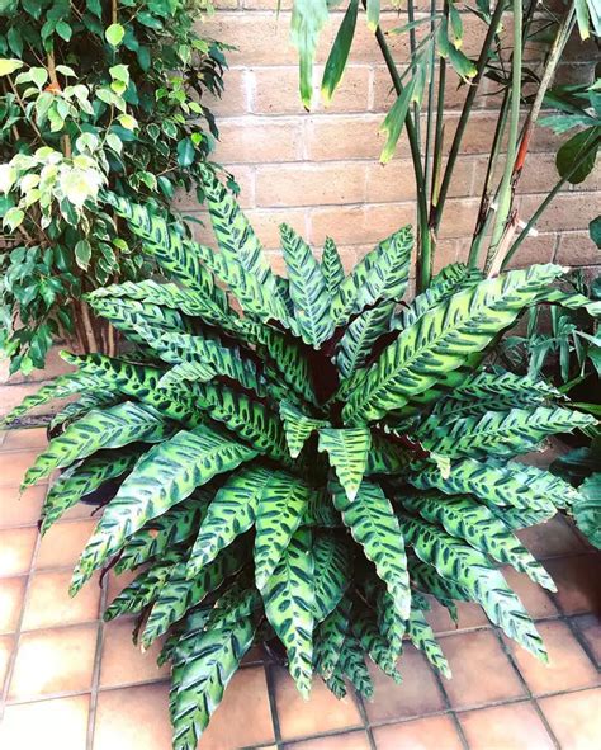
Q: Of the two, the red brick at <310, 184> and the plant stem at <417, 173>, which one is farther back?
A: The red brick
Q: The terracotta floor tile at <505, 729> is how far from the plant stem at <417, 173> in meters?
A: Approx. 0.86 m
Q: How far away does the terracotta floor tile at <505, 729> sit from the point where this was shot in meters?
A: Approx. 1.55 m
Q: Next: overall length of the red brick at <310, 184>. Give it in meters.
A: Approx. 0.21 m
